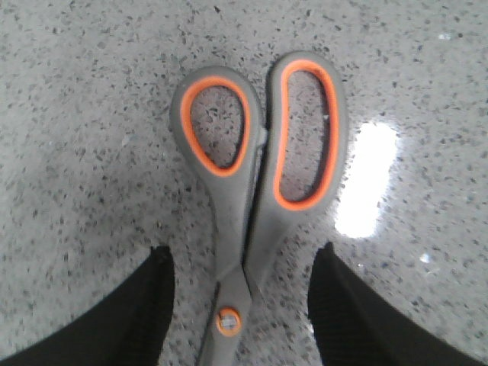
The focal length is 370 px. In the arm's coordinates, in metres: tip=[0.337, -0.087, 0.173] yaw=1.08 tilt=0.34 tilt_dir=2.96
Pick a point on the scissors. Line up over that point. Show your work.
Scissors: pixel (253, 223)
Where the gripper would land: (252, 239)
Offset right in the image ≈ 0.001 m
Offset up in the image ≈ 0.007 m
Image right, in the arm's axes = (cos(yaw), sin(yaw)) = (cos(1.08), sin(1.08)) = (0.471, 0.882)
Image up, in the arm's axes = (-sin(yaw), cos(yaw)) = (-0.882, 0.471)
Move = offset right * image right + offset up * image up = 0.001 * (0.471, 0.882) + 0.007 * (-0.882, 0.471) = (-0.006, 0.004) m
New position = tip + move = (0.337, -0.087) + (-0.006, 0.004) = (0.331, -0.083) m
Distance to move = sqrt((-0.006)^2 + 0.004^2) = 0.007 m
Lined up already (within 0.02 m)? 0.007 < 0.02, so yes
